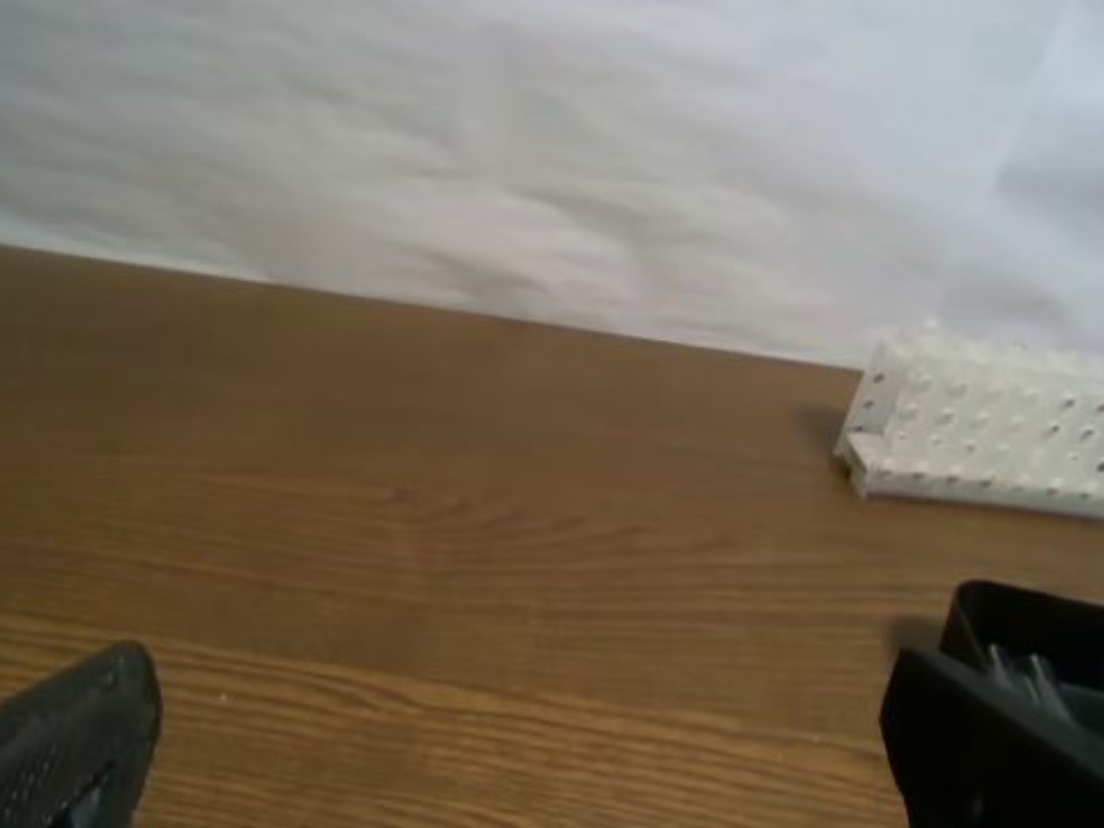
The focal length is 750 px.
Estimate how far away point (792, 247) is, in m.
0.578
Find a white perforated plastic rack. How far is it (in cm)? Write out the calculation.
Position in the image: (1015, 426)
Opposite edges: (1005, 504), (1022, 348)
Size in pixels = √((1022 - 1005)² + (504 - 348)²) = 157 px
Real size ≈ 9.7 cm
Depth = focal length × real size / size in pixels = 750 × 9.7 / 157 = 46.3 cm
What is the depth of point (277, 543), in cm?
36.1
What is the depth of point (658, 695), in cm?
31.2
